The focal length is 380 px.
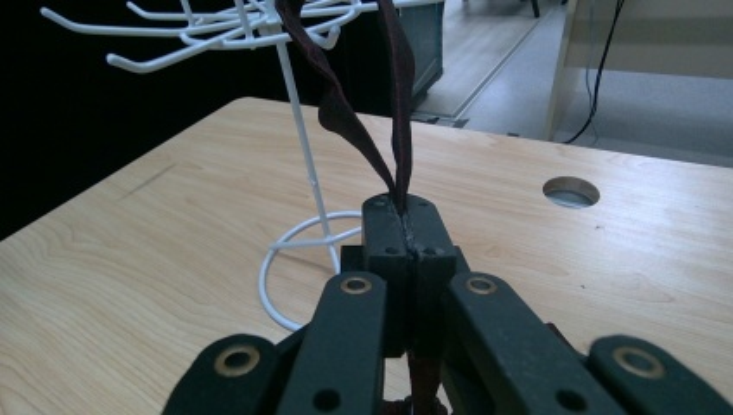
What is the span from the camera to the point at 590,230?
0.321 m

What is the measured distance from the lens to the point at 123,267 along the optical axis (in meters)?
0.373

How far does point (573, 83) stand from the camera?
4.913 feet

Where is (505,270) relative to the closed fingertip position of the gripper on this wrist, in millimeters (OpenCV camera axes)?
(103, 44, 188)

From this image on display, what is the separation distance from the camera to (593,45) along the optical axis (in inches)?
47.99

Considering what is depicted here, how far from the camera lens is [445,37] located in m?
2.764

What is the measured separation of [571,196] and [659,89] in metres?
1.785

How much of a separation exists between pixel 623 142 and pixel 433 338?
1670mm

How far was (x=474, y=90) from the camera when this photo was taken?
2019 mm

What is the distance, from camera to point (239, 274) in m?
0.341

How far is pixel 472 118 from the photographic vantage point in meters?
1.802

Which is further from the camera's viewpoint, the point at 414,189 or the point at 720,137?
the point at 720,137

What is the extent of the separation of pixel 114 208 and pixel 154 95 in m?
0.539

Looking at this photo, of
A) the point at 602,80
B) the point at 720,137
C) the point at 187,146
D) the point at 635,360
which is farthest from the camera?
the point at 602,80

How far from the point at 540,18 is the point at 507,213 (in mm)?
3021

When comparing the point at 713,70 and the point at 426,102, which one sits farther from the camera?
the point at 426,102

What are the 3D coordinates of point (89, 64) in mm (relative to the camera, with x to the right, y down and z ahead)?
(-573, -295, 772)

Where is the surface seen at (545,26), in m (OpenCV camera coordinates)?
(1.258, -1.264, 2.616)

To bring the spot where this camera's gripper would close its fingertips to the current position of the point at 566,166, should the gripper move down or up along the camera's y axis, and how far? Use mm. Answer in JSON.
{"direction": "up", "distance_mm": 49}

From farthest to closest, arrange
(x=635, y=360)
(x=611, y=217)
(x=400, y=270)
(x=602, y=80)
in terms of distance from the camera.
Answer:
(x=602, y=80) → (x=611, y=217) → (x=400, y=270) → (x=635, y=360)

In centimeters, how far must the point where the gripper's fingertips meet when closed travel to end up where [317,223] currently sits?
27.4

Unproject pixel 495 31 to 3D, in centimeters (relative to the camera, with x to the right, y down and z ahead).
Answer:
(92.8, -125.6, 268.1)

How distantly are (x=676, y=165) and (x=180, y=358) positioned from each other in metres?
0.484

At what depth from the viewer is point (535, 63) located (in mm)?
2172

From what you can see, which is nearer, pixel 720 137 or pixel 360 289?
pixel 360 289

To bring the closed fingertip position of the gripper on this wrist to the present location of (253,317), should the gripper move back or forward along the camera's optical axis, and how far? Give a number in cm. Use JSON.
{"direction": "forward", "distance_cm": 19.0}

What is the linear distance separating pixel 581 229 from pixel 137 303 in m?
0.398
